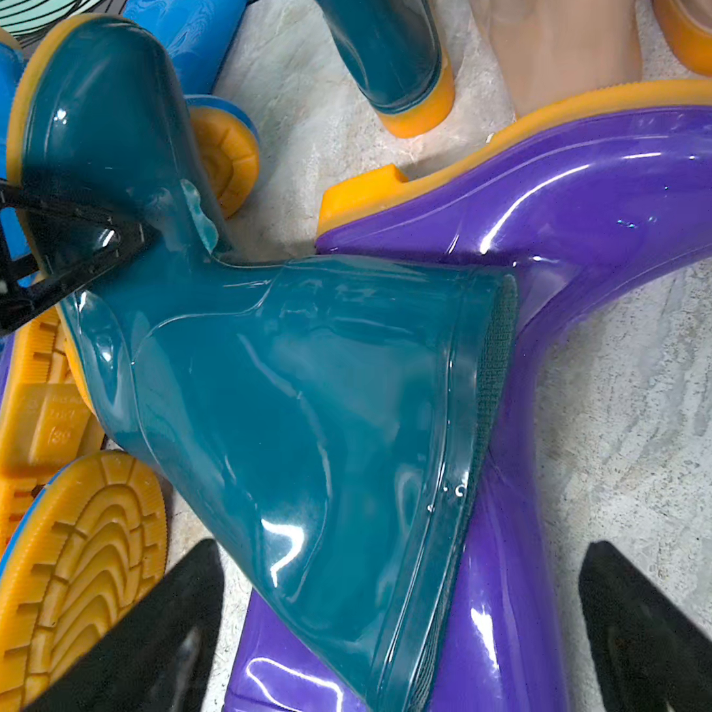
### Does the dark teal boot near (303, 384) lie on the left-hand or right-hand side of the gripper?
Left.

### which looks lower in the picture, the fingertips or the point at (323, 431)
The fingertips.

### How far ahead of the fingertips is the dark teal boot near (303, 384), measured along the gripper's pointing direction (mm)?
98 millimeters.

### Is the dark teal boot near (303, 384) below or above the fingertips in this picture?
Above.

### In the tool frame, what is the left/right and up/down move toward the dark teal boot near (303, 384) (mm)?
Left 42 millimeters, then down 24 millimeters.

